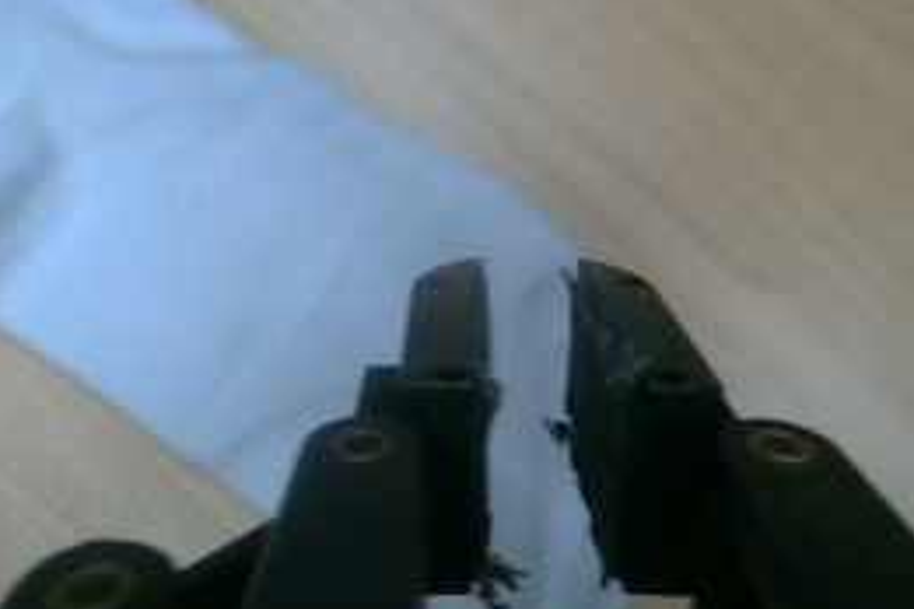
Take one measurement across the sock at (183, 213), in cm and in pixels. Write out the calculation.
Physical span: about 8.1 cm
Opposite edges: (80, 379), (280, 58)
Span in pixels = sqrt((280 - 80)^2 + (379 - 58)^2) = 378 px
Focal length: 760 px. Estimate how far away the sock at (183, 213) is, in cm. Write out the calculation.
Distance from the camera = focal length * physical span / span in pixels = 760 * 8.1 / 378 = 16.3 cm
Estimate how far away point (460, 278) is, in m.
0.10
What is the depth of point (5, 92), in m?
0.16
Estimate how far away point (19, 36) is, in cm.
16.4
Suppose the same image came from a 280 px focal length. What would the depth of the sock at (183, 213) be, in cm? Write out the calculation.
Distance from the camera = focal length * physical span / span in pixels = 280 * 8.1 / 378 = 6.0 cm
